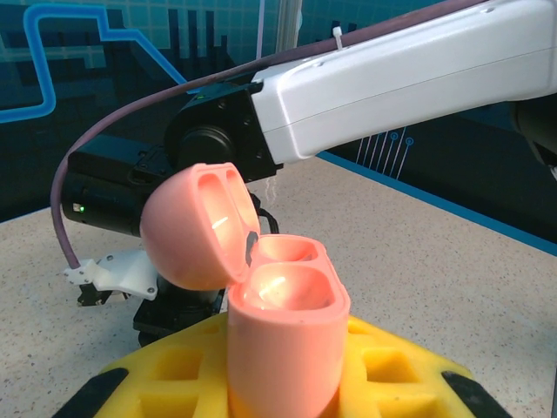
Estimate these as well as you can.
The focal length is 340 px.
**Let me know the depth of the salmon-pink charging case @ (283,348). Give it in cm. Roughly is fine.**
5

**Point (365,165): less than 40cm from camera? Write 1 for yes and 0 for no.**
0

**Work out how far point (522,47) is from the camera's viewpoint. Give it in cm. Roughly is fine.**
18

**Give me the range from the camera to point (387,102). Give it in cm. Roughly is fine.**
20

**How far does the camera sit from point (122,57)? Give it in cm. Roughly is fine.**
58

